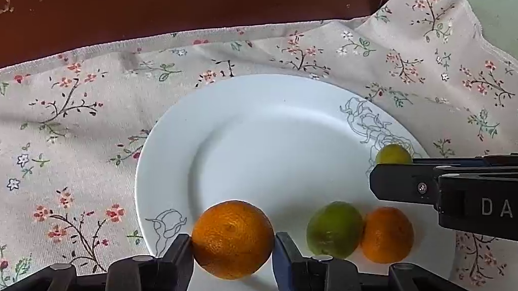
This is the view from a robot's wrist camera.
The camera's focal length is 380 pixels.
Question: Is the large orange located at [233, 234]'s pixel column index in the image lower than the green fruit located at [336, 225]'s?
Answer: yes

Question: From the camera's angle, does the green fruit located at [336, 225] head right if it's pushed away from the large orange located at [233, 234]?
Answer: yes

